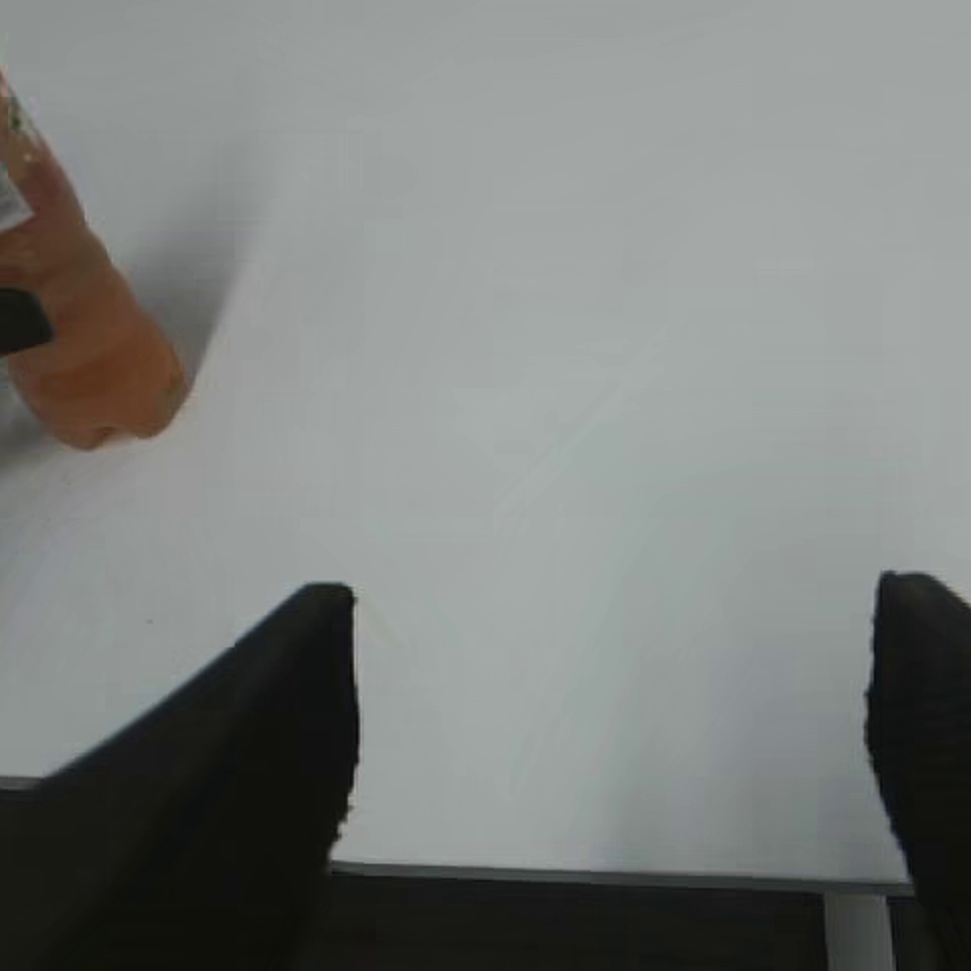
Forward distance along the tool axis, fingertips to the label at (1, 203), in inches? 10.2 in in the pointing direction.
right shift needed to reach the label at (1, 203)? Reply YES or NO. NO
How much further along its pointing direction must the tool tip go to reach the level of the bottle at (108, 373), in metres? Roughly 0.298 m.
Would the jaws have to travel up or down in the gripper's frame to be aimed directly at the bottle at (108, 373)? Move down.
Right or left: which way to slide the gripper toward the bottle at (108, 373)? Easy: left.
